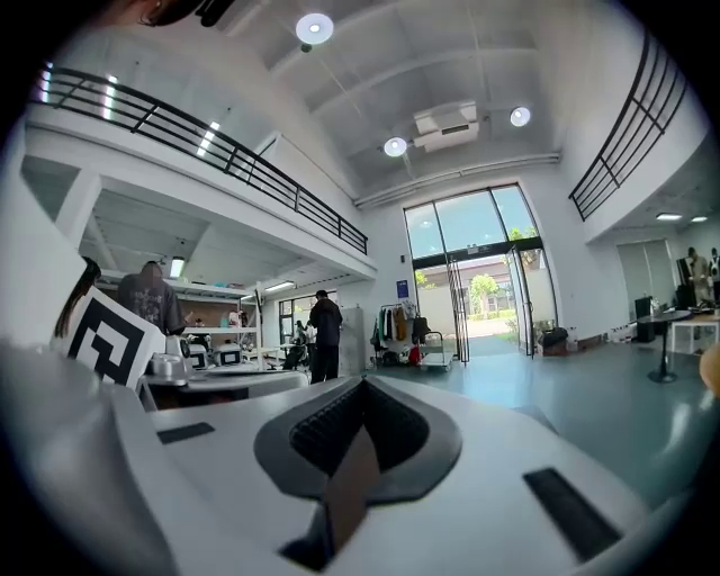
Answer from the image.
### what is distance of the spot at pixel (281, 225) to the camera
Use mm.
Approximately 2032 millimeters.

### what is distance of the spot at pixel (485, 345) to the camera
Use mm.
Somewhere near 3436 millimeters.

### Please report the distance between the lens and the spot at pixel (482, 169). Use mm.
About 3214 millimeters from the camera.

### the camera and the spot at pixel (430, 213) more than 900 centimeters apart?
No

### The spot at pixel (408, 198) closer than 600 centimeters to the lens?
Yes

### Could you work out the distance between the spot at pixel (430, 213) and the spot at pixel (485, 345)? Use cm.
Approximately 374.5 centimeters.

